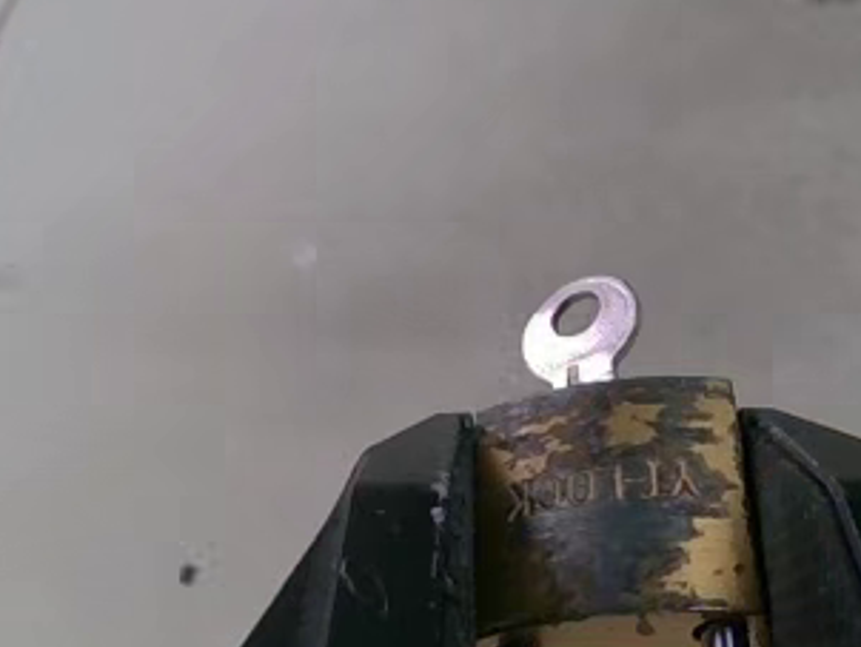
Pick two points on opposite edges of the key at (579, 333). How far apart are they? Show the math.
True span: about 1.1 cm
Edge pixels: (523, 333), (634, 333)
Span in the image = 634 - 523 = 111 px
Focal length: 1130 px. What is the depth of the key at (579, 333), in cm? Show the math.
Depth = focal length * true span / span in the image = 1130 * 1.1 / 111 = 11.2 cm
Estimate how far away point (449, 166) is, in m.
0.216
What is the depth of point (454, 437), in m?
0.093
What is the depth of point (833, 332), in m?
0.181
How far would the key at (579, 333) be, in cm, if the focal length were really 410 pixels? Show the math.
Depth = focal length * true span / span in the image = 410 * 1.1 / 111 = 4.1 cm
